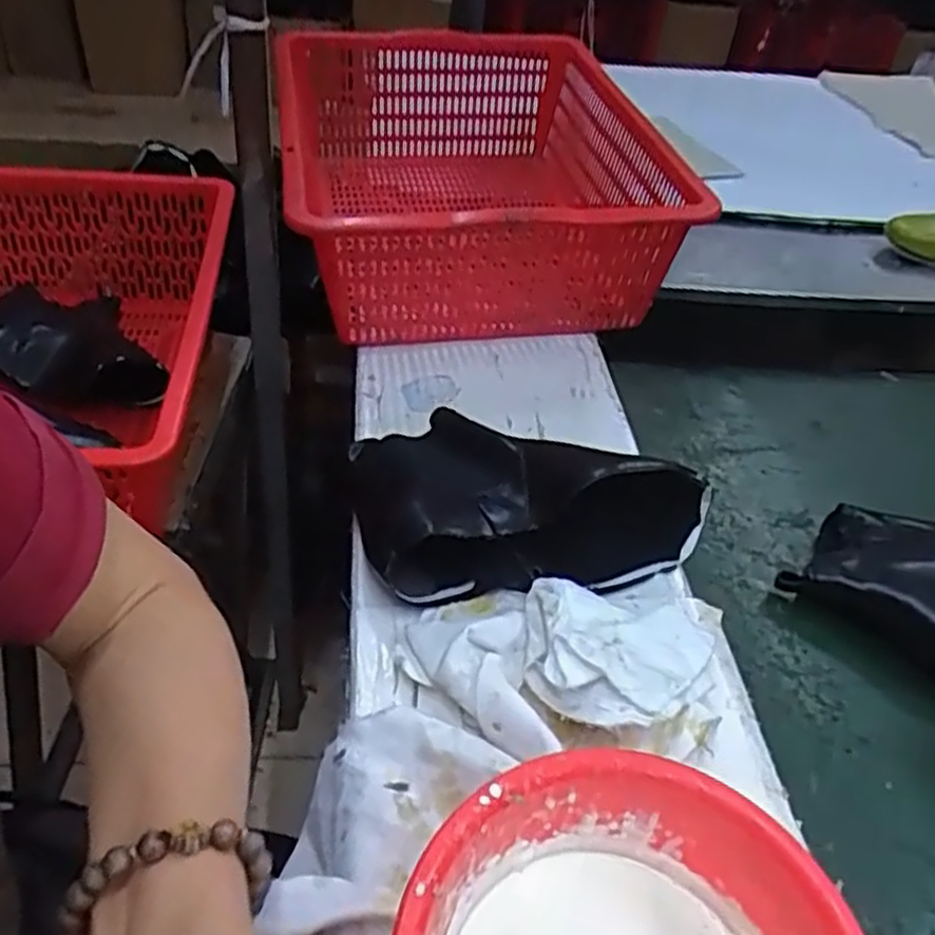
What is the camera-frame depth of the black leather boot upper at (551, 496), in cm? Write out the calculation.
Opposite edges: (354, 512), (709, 487)
Actual span parallel to the image plane ~ 25.1 cm
Span in pixels = sqrt((709 - 354)**2 + (512 - 487)**2) = 356 px
Focal length ~ 810 px
Depth = focal length * actual span / span in pixels = 810 * 25.1 / 356 = 57.1 cm
